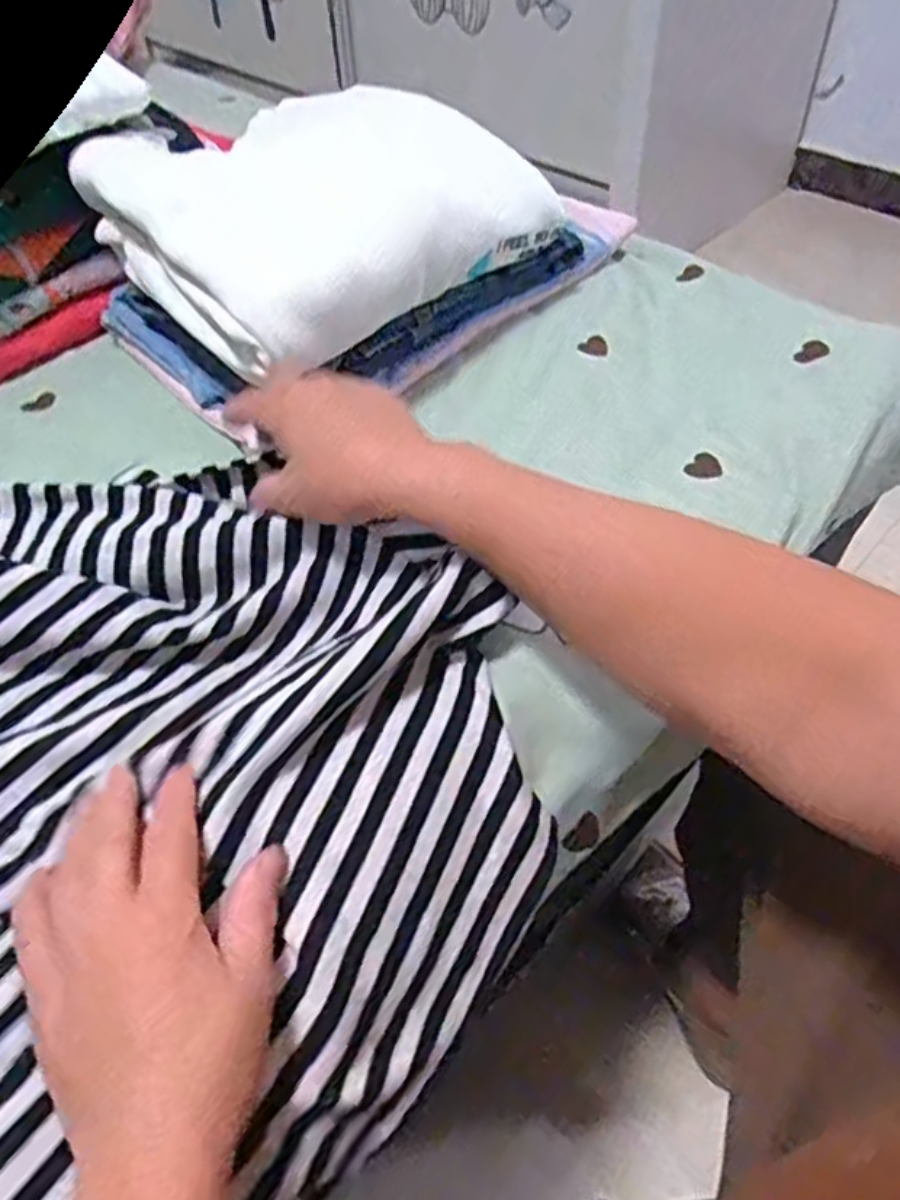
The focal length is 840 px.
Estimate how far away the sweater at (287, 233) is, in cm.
61.8
